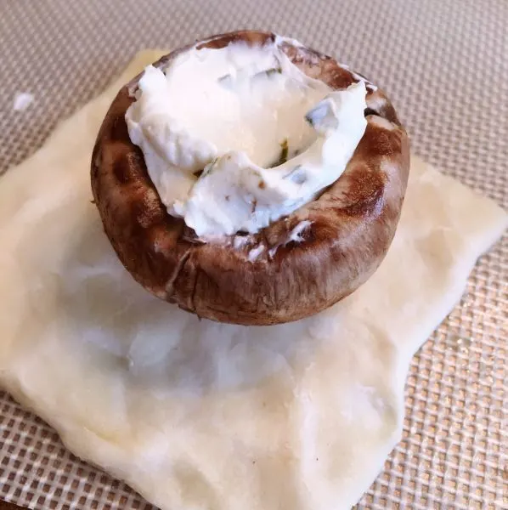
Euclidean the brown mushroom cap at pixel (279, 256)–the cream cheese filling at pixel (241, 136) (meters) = 0.022
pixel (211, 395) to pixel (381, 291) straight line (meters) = 0.037
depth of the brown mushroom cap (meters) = 0.139
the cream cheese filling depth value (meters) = 0.147
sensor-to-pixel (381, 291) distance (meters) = 0.164
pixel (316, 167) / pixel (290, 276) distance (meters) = 0.017
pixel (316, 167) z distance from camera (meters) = 0.138
